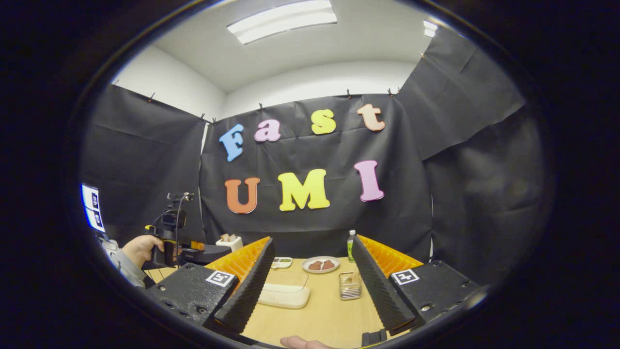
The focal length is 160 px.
<question>For this image, determine the depth of the point at (x=369, y=235).</question>
<answer>roughly 0.88m</answer>
<question>Range to the point at (x=405, y=122)?</question>
<answer>roughly 0.92m</answer>
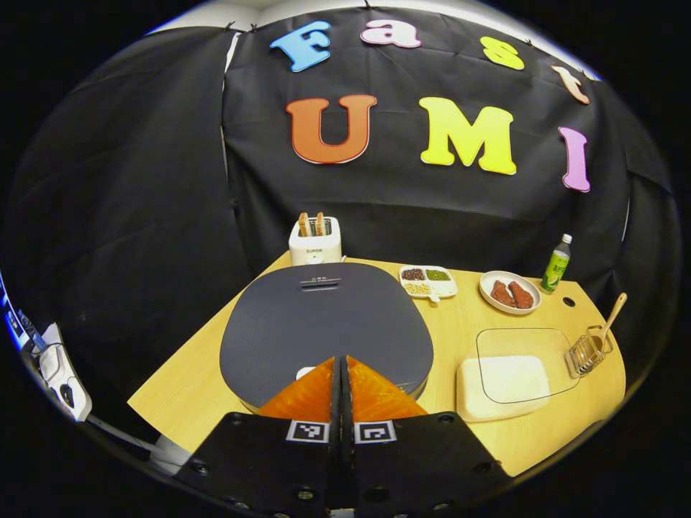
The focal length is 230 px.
<question>For this image, determine the depth of the point at (x=251, y=316).</question>
<answer>roughly 0.20m</answer>
<question>Range to the point at (x=425, y=252)?</question>
<answer>roughly 0.78m</answer>
